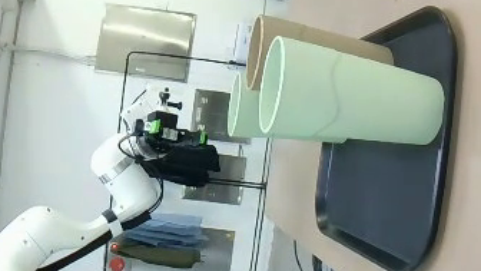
**How much jaw opening does the green cup require?**
About 72 mm.

**real length of the green cup?**
About 169 mm.

**How far from the camera would you say the green cup is?**
About 424 mm.

